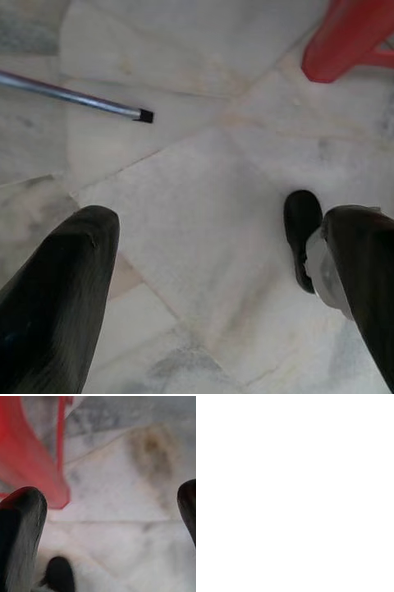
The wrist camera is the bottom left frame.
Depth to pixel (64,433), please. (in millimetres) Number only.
671
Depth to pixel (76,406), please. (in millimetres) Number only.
683
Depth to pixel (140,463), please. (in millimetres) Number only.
672
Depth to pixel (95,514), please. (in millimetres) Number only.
649
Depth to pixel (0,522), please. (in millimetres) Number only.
66
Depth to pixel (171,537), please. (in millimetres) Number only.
653
